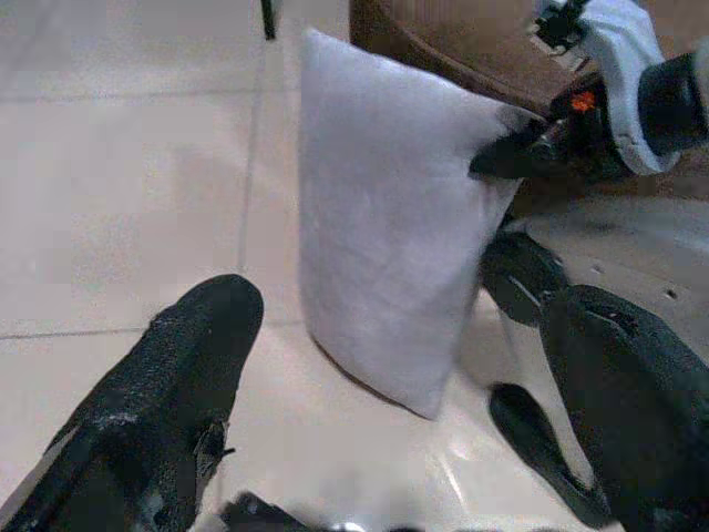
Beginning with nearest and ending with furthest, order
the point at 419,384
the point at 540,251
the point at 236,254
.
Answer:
the point at 540,251 → the point at 419,384 → the point at 236,254

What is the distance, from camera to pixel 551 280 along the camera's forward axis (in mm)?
373

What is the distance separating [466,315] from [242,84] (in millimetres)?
728

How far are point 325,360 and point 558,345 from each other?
0.617m

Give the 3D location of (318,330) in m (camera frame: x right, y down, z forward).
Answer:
(-0.055, 0.093, 0.644)

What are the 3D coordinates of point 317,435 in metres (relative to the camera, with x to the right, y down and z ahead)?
(-0.057, 0.243, 0.647)

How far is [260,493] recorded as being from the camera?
0.610 metres

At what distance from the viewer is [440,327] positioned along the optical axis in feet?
1.672

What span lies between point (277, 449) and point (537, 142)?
0.534 metres

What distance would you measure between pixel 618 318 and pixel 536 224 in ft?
1.100

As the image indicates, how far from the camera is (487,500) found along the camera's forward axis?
606 millimetres

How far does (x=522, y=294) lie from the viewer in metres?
0.408

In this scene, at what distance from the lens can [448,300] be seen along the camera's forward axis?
479 millimetres

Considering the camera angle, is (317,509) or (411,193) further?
(317,509)

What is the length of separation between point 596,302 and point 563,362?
0.015m

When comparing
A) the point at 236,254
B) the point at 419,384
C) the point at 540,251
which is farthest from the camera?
the point at 236,254

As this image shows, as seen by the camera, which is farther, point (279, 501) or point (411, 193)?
point (279, 501)

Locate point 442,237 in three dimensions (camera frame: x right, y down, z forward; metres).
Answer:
(0.082, -0.026, 0.433)

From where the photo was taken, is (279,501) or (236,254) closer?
(279,501)

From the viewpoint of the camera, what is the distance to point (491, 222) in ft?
1.361

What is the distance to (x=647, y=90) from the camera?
0.851 feet

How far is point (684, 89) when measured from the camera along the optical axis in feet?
0.802

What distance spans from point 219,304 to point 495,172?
31.9 cm
